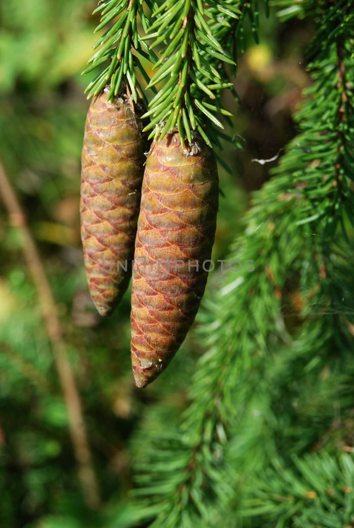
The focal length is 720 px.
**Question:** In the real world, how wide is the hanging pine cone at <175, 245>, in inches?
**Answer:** 1.3in.

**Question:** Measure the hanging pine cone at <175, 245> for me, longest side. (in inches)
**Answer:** 4.4in.

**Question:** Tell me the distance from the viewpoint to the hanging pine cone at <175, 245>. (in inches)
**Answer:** 12.5in.

